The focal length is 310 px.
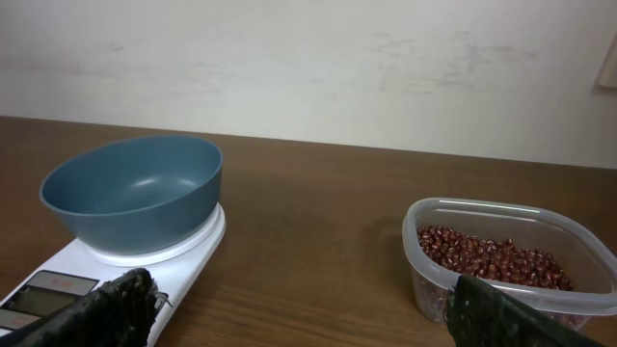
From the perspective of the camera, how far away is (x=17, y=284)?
314mm

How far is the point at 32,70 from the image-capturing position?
710mm

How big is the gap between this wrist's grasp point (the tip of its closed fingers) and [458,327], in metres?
0.046

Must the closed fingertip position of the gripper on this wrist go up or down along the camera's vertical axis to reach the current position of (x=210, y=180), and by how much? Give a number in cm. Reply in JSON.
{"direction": "up", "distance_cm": 2.7}

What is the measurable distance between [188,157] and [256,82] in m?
0.275

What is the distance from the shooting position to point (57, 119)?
2.496 ft

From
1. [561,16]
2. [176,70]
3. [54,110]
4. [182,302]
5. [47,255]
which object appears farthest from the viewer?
[54,110]

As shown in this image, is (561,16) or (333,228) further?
(561,16)

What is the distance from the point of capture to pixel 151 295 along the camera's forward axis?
0.313ft

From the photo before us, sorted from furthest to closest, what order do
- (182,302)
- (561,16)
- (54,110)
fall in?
(54,110) > (561,16) > (182,302)

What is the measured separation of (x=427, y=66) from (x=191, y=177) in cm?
42.7

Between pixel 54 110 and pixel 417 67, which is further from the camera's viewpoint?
pixel 54 110

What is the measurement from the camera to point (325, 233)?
0.390 m

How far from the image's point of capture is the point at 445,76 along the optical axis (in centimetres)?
53.9

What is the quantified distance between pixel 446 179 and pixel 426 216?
0.233 m

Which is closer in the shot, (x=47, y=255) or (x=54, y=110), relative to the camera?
(x=47, y=255)

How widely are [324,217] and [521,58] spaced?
414mm

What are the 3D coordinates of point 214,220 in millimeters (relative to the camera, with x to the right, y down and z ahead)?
(-102, 53, 350)

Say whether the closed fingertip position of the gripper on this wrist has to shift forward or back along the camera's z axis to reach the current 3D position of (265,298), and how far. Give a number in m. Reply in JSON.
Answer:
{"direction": "forward", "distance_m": 0.208}

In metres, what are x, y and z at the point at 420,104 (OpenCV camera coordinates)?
(0.210, -0.124, 0.570)

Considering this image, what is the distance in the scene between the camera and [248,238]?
0.381m

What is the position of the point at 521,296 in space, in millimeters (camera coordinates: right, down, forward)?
(151, 87, 217)

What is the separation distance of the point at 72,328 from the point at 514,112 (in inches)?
25.45

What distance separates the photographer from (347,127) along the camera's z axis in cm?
61.9

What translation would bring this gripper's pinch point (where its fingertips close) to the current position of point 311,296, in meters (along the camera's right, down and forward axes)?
(0.006, 0.086, 0.211)

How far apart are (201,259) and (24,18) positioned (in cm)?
71.8

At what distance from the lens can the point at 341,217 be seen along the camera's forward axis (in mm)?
422
